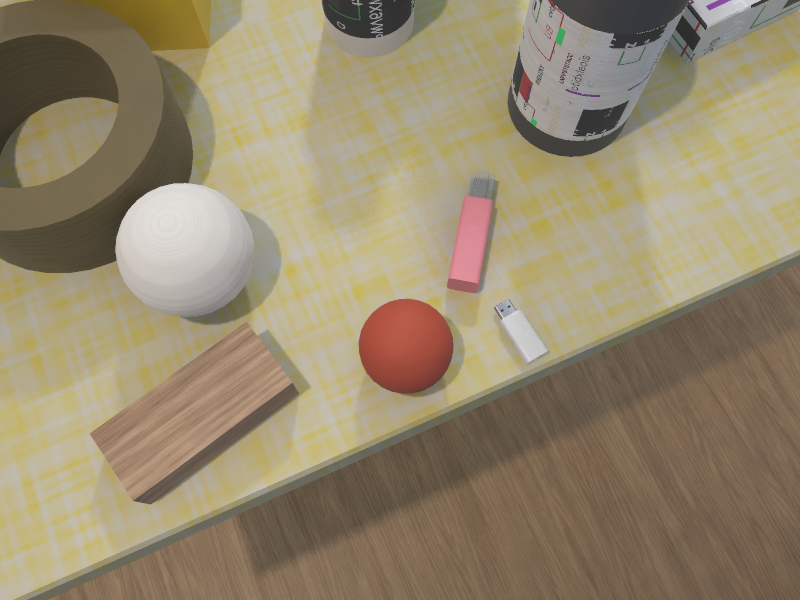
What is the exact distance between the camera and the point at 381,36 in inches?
14.54

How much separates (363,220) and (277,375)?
9.0 centimetres

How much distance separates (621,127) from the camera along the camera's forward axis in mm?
358

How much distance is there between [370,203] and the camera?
356 mm

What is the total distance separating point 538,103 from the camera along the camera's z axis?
0.337 metres

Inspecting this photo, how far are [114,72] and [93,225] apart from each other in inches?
2.69

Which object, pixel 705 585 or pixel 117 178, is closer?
pixel 117 178

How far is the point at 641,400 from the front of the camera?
956mm

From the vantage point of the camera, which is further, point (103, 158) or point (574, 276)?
point (574, 276)

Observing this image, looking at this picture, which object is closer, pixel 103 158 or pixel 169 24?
pixel 103 158

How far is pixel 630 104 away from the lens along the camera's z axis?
0.334 m

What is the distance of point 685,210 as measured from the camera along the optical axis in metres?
0.355

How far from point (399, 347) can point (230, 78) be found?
0.588 feet

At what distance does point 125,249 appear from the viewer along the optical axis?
296 mm

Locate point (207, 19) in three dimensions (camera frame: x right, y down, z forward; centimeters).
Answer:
(-9.9, -14.5, 38.4)

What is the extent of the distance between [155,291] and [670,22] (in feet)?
0.737

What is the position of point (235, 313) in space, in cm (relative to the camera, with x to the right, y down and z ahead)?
(-7.5, 0.6, 33.9)
